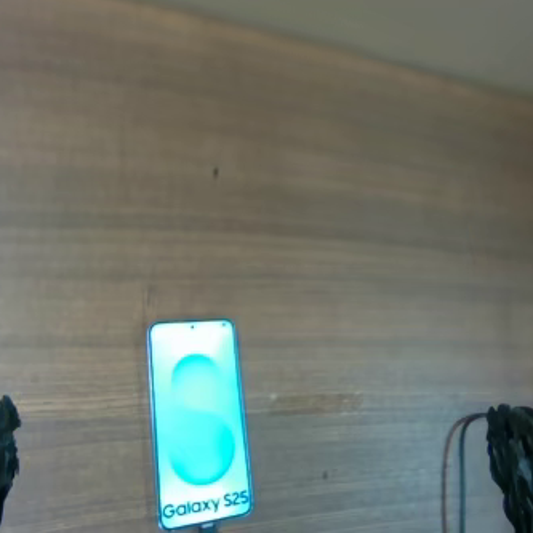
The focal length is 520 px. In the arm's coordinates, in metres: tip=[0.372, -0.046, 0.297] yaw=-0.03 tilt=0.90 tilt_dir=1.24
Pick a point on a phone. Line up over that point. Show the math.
Phone: at (199, 418)
Going straight down, the gripper lands at: (103, 448)
Offset right in the image ≈ 0.065 m
Offset up in the image ≈ 0.023 m
Image right, in the arm's axes = (cos(yaw), sin(yaw)) = (cos(-0.03), sin(-0.03)) = (1.000, -0.030)
Image up, in the arm's axes = (-sin(yaw), cos(yaw)) = (0.030, 1.000)
Move = offset right × image right + offset up × image up = 0.065 × (1.000, -0.030) + 0.023 × (0.030, 1.000) = (0.066, 0.021) m
Goal = tip + move = (0.372, -0.046) + (0.066, 0.021) = (0.438, -0.025) m
Length of the move = √(0.066² + 0.021²) = 0.069 m
Lined up to begin with (within 0.02 m)? 0.069 ≥ 0.02, so no
